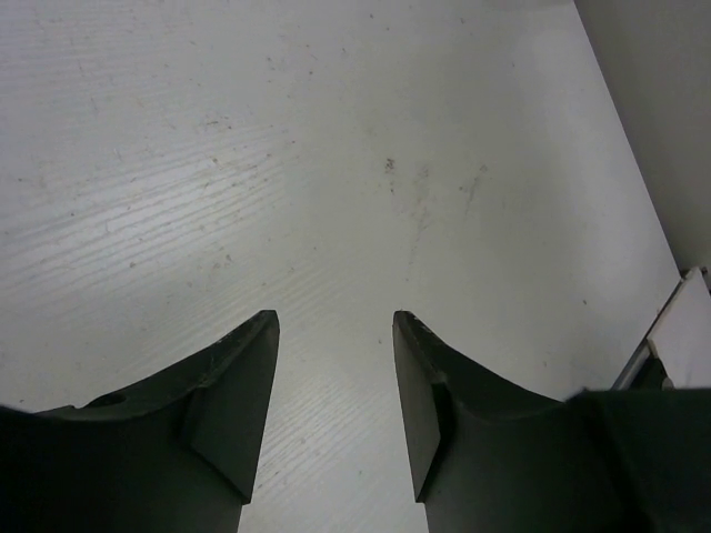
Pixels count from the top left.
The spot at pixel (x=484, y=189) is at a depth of 34 centimetres.
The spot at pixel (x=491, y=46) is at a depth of 38 centimetres.
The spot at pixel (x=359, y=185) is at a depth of 27 centimetres.
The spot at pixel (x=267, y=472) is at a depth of 21 centimetres.
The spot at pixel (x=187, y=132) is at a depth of 22 centimetres.
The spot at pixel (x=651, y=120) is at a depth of 53 centimetres.
